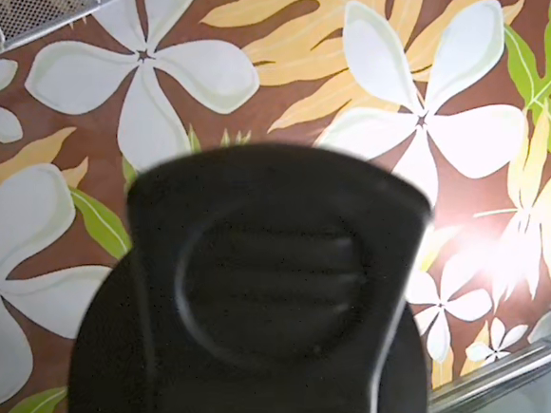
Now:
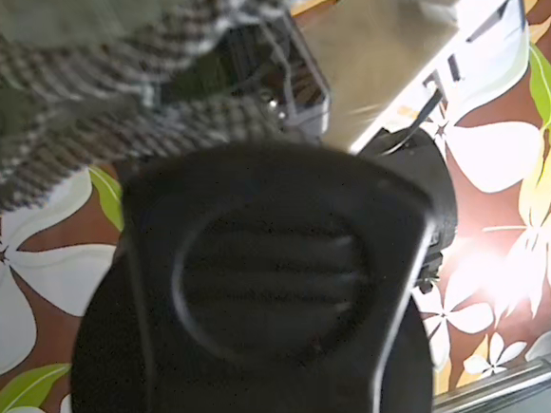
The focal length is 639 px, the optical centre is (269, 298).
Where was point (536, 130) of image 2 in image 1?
[518, 111]
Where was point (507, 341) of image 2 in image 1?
[508, 325]
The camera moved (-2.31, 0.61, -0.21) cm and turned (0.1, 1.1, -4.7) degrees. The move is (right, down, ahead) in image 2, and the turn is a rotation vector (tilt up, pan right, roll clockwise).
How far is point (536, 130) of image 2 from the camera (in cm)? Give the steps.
Match in image 1: (518, 111)
Lens distortion: small, but non-square pixels can throw off triangulation
Depth ≈ 77.4 cm
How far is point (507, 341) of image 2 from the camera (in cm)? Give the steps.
Match in image 1: (508, 325)
Lens distortion: small
Corrected for the turn = (508, 325) rotated by (-0.1, -1.1, 4.7) degrees = (491, 345)
Shift in x = 491 − 507 = -16 px
Pixels from centre = 491 − 269 = 222 px
Depth = (focal length × move right − pixels from centre × move ahead) ÷ shift = (639 × (-2.31) − 222 × (-0.21)) ÷ (-16) = (-1476.09 − (-46.62)) ÷ (-16) = -1429.47 ÷ (-16) = 89.3 cm
